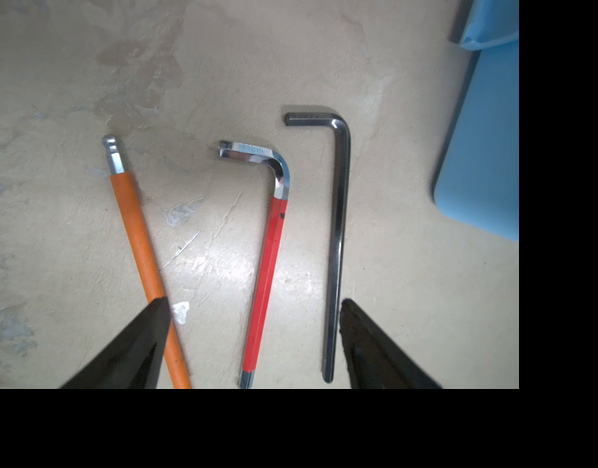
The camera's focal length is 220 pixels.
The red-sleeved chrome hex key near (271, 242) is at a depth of 15.2 centimeters.
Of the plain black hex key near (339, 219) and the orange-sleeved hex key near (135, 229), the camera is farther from the plain black hex key.
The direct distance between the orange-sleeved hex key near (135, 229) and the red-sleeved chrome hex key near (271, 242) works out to 8.9 centimeters.
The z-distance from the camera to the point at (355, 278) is 17.8 centimeters.
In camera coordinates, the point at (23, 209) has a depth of 13.3 centimeters.
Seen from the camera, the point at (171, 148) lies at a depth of 14.0 centimeters.
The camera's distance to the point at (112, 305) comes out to 15.4 centimeters.
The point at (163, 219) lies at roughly 14.8 centimeters from the camera.
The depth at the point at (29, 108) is 12.4 centimeters.
